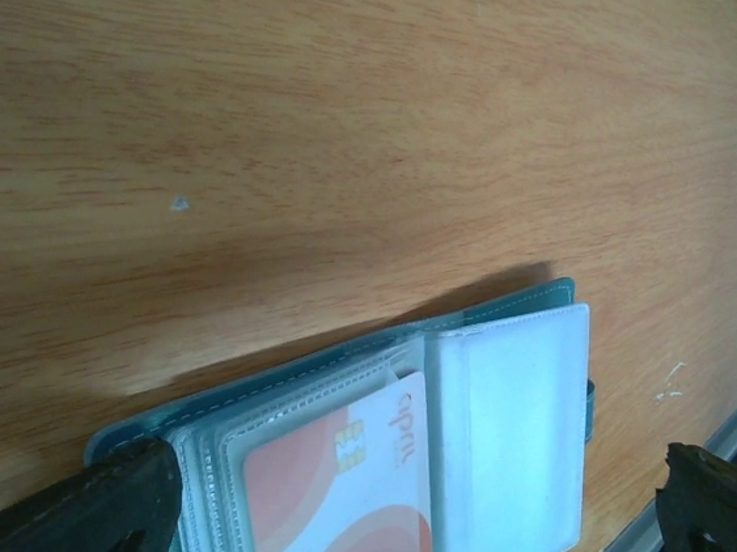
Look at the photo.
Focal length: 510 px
Question: With the camera turning leftward, would whatever is at the centre of the current view leave the shot later or earlier than the holder at x=517, y=438?
[A] later
[B] earlier
Answer: A

Question: Would the holder at x=517, y=438 have to move rightward in the picture to reach its centre?
[A] yes
[B] no
Answer: B

